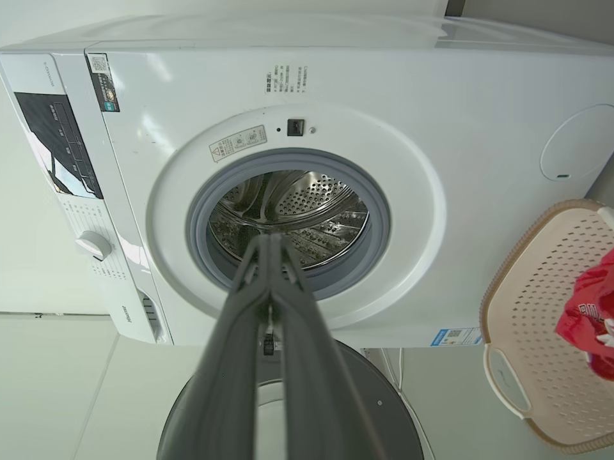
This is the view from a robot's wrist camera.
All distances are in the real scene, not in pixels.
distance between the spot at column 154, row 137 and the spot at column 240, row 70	14.0 centimetres.
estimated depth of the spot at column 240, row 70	34.8 centimetres.
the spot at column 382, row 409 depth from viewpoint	59.9 centimetres.
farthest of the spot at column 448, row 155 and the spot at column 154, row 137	The spot at column 448, row 155.
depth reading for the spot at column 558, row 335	57.0 centimetres.
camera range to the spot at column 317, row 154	44.9 centimetres.
